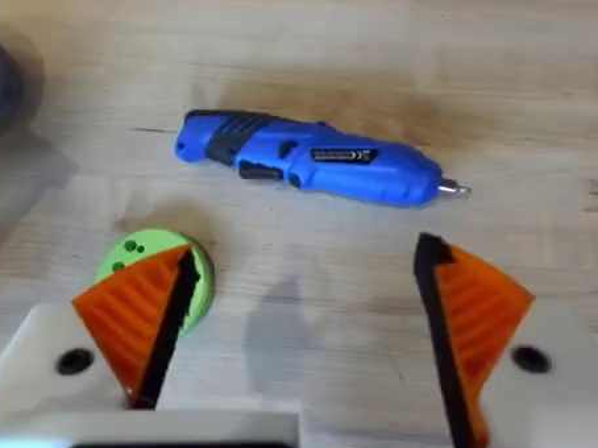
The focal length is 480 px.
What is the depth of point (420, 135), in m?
0.404
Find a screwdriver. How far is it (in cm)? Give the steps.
Position in the image: (310, 158)
Edge pixels: (180, 130), (457, 183)
Size in pixels = √((457 − 180)² + (183 − 130)²) = 282 px
Physical size ≈ 22.4 cm
Depth = focal length × physical size / size in pixels = 480 × 22.4 / 282 = 38.1 cm
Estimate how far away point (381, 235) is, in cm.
38.8
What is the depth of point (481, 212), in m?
0.385
